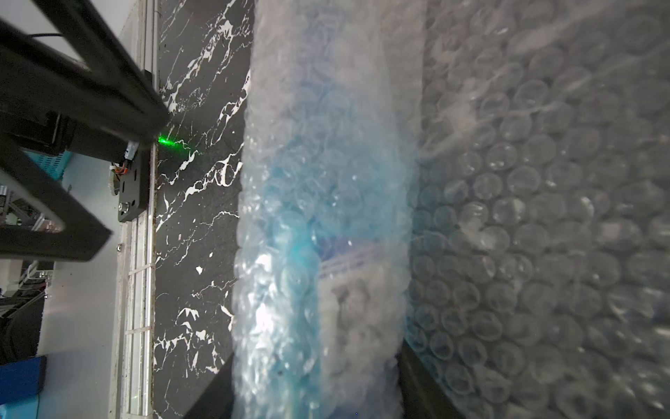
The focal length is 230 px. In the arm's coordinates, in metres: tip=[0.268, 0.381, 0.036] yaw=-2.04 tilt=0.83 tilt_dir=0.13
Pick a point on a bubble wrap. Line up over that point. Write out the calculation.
Bubble wrap: at (538, 315)
Going straight down, the gripper lands at: (354, 331)
Gap right in the image ≈ 0.071 m
Gap up in the image ≈ 0.015 m
Image right, in the arm's axes = (cos(yaw), sin(yaw)) = (cos(-2.04), sin(-2.04)) = (-0.452, -0.892)
Image up, in the arm's axes = (-sin(yaw), cos(yaw)) = (0.892, -0.452)
Move = gap right × image right + gap up × image up = 0.071 × (-0.452, -0.892) + 0.015 × (0.892, -0.452) = (-0.019, -0.070) m
Goal = tip + move = (0.268, 0.381) + (-0.019, -0.070) = (0.249, 0.311) m
Distance to move = √((-0.019)² + (-0.070)²) = 0.073 m
Lined up before the move (within 0.02 m)? 0.073 ≥ 0.02, so no
